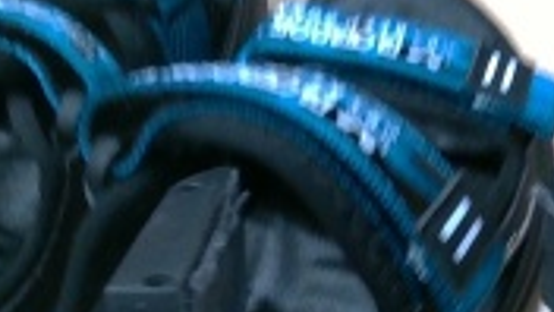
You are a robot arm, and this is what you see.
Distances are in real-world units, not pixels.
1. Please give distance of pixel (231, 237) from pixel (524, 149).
7.5 cm
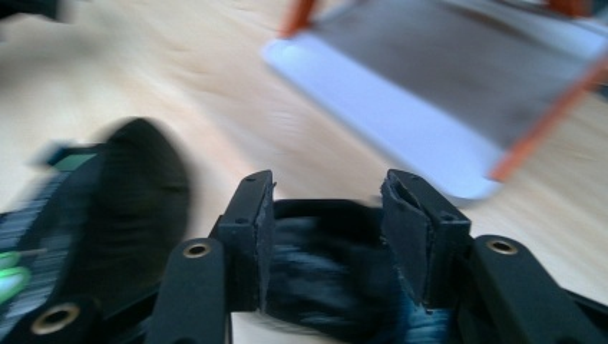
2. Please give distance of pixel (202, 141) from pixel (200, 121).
2.4 cm
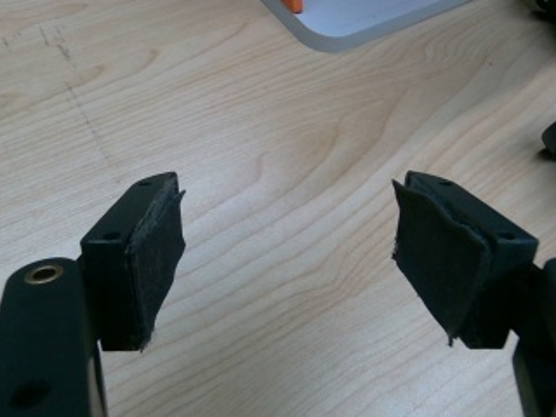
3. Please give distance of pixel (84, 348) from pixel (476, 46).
30.9 cm
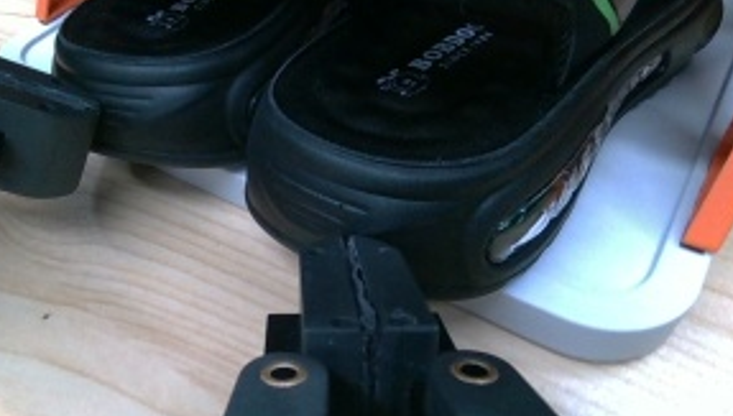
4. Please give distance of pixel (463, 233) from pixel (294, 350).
3.4 cm
